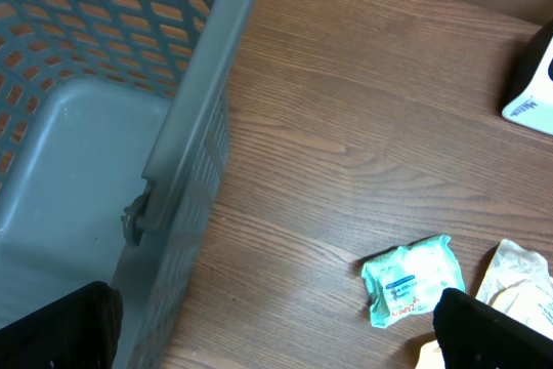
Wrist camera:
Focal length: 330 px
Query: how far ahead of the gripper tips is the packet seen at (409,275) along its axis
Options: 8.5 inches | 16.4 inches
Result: 8.5 inches
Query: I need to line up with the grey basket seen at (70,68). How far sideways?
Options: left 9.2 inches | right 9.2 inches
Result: left 9.2 inches
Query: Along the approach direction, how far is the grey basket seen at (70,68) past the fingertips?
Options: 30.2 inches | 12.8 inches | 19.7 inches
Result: 12.8 inches
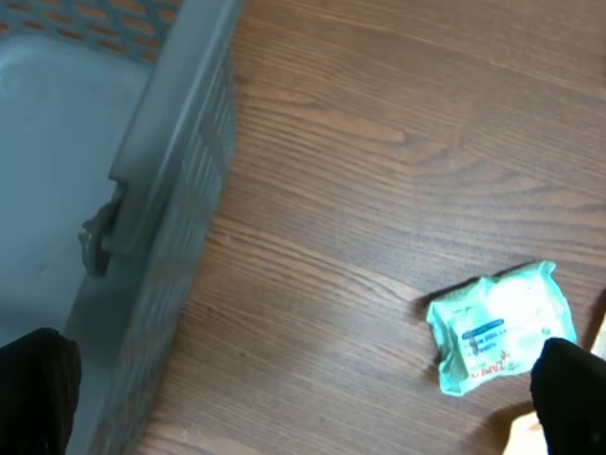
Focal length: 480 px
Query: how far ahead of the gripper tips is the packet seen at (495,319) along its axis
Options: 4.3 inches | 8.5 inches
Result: 8.5 inches
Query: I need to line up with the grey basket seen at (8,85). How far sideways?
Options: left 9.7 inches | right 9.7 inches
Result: left 9.7 inches
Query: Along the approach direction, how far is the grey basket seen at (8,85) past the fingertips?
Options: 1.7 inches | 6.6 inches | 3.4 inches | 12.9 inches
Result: 12.9 inches
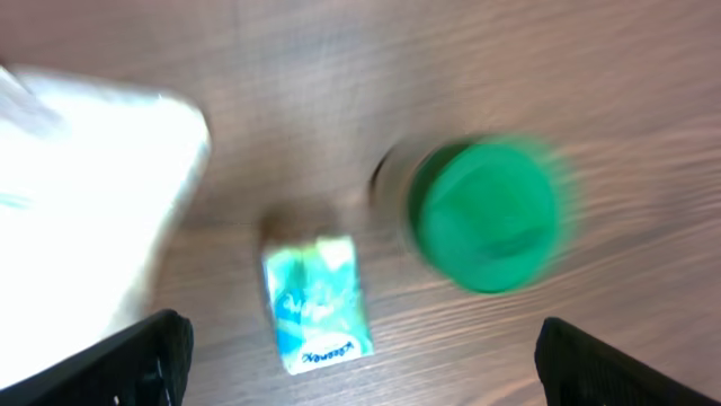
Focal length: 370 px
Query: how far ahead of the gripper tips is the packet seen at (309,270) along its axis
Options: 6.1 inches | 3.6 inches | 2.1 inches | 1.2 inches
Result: 3.6 inches
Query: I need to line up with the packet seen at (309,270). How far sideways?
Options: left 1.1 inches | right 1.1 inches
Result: left 1.1 inches
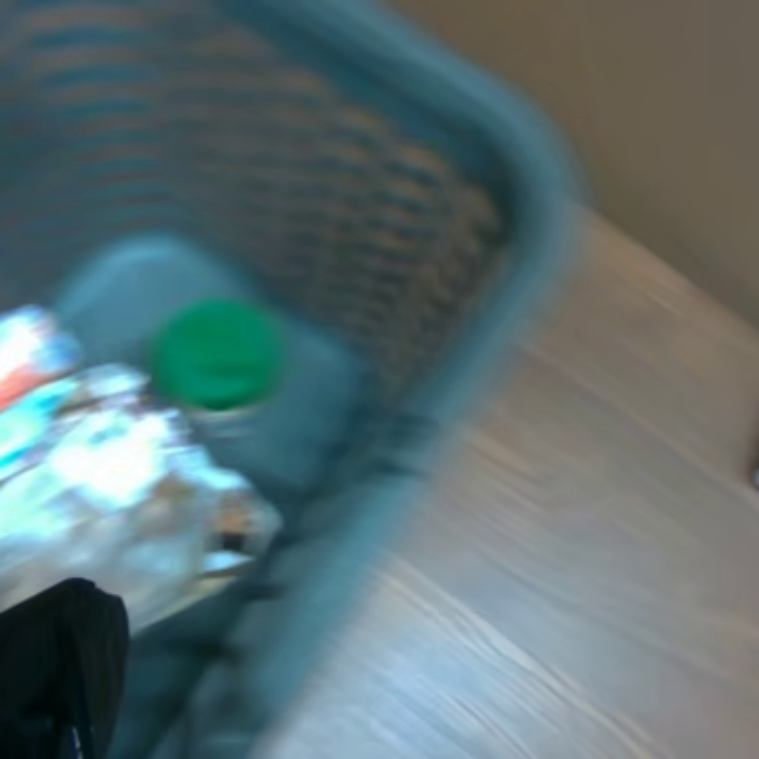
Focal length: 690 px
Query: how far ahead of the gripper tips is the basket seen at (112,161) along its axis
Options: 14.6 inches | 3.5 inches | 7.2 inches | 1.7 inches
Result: 14.6 inches
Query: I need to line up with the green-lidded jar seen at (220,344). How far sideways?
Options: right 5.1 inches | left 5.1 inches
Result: left 5.1 inches
